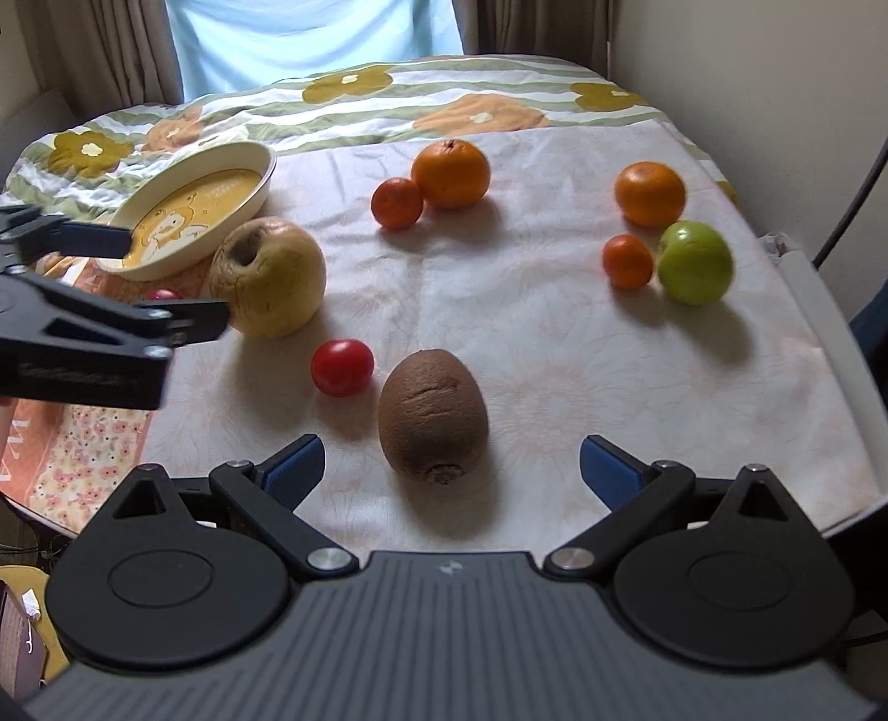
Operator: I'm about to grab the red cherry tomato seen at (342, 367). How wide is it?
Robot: About 33 mm, judging by the image.
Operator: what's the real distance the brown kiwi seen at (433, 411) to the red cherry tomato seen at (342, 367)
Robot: My estimate is 59 mm.
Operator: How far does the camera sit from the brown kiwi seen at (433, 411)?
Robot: Roughly 172 mm from the viewpoint.
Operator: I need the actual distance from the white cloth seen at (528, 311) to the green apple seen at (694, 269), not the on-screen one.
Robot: Roughly 109 mm in a straight line.
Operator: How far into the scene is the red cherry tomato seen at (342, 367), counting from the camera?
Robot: I'd say 203 mm.
